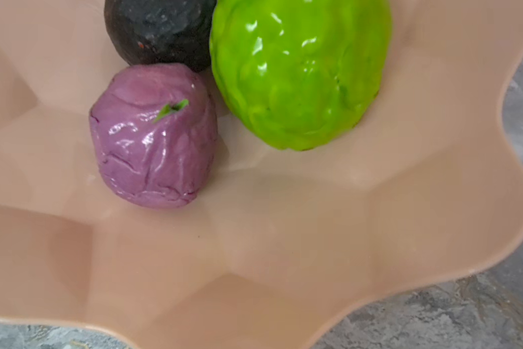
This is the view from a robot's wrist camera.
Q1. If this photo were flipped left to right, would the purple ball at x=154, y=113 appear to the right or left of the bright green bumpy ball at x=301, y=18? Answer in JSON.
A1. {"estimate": "right"}

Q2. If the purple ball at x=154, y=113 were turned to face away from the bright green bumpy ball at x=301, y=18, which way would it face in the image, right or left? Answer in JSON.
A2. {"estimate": "left"}

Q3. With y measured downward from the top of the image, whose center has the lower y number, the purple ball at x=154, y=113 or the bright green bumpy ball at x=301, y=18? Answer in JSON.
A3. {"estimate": "the bright green bumpy ball"}

